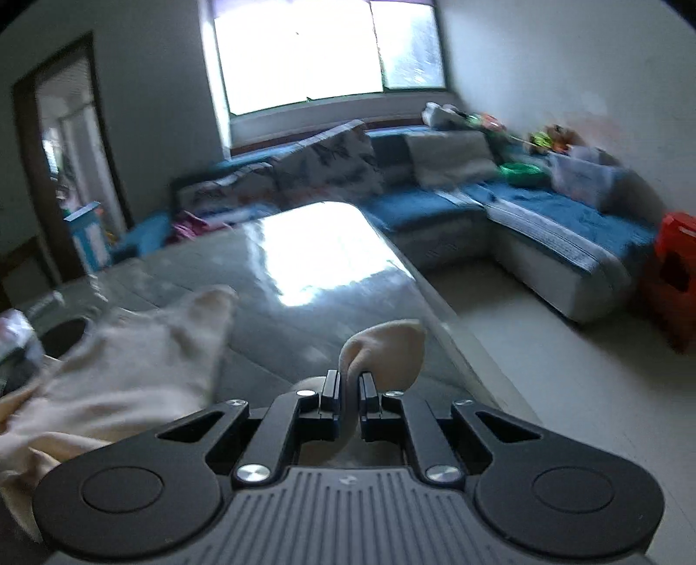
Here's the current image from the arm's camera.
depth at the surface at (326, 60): 221.8 centimetres
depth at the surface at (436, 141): 185.6 centimetres
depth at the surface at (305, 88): 232.1 centimetres
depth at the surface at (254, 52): 204.2 centimetres
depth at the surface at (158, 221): 156.2 centimetres
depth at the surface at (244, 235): 61.6 centimetres
